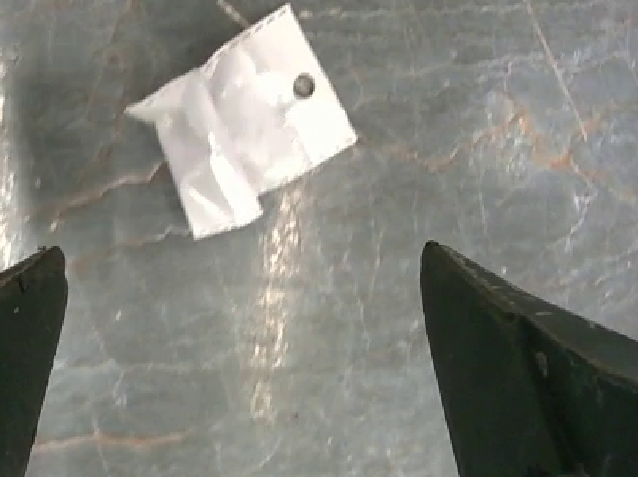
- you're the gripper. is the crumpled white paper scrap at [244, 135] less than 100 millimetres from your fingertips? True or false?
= true
